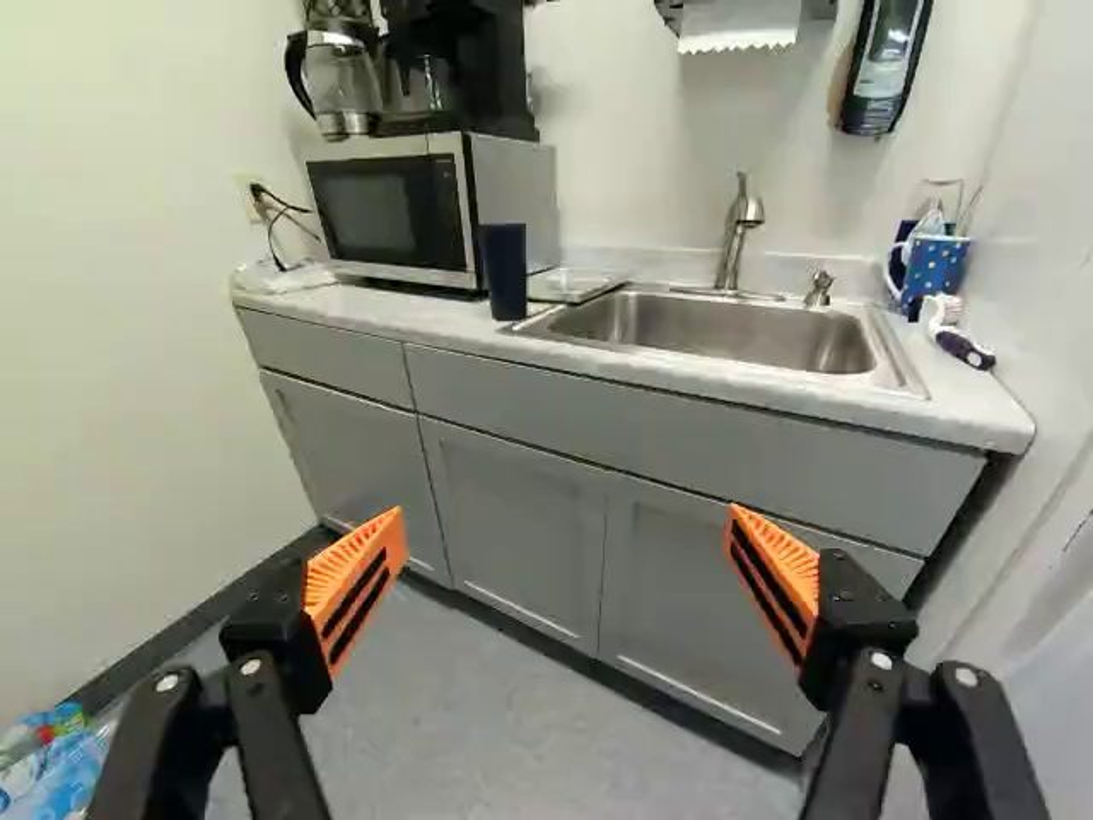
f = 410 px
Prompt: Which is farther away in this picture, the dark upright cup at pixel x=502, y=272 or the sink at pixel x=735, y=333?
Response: The sink.

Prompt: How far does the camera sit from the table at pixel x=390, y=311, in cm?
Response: 81.6 cm.

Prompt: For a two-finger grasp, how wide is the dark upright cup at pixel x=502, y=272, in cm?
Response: 7.4 cm.

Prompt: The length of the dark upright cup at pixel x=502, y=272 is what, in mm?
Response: 157 mm.

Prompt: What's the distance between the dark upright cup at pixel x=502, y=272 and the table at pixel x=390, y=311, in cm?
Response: 27.6 cm.

